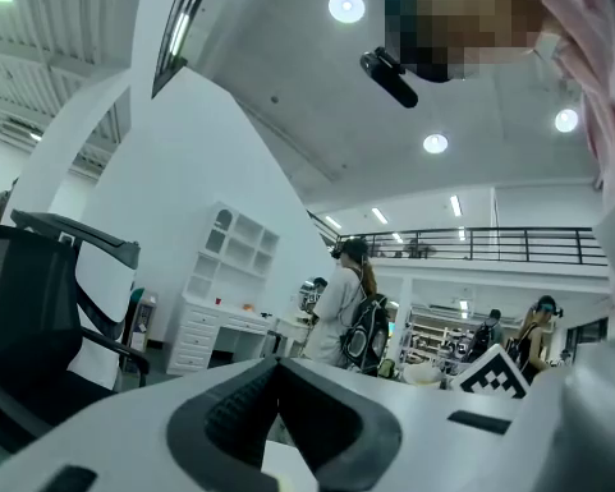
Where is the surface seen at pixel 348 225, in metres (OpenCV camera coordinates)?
(1.585, -0.796, 7.515)

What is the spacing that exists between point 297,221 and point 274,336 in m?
1.792

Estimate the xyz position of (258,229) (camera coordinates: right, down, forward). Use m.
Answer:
(-0.627, -0.224, 2.450)

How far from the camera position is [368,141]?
5.242 meters

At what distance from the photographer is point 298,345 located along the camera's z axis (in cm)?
262.9

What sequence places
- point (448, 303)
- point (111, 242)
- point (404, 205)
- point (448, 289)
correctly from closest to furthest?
point (111, 242) < point (448, 289) < point (448, 303) < point (404, 205)

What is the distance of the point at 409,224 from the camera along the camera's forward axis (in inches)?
274.48

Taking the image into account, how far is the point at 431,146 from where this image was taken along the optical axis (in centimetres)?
371.2

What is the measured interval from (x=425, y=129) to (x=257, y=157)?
4334mm

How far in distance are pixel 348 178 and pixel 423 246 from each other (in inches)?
130.68

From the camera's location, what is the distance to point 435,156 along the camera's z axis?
4.776m

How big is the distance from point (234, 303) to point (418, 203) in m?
6.566

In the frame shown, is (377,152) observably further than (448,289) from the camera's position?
Yes

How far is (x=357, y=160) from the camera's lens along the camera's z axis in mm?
6046

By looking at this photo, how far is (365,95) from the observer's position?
4003 millimetres

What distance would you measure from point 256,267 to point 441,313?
583.2 cm

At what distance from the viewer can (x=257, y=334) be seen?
2109 millimetres

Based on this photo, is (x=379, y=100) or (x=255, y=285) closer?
(x=255, y=285)

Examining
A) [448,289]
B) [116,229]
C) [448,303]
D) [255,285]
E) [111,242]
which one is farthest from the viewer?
[448,303]

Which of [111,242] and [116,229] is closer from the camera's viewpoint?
[111,242]

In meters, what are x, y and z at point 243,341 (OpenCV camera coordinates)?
(-0.816, 1.267, 2.244)

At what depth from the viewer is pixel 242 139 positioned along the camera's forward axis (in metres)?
2.474

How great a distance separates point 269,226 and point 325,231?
3.809 metres
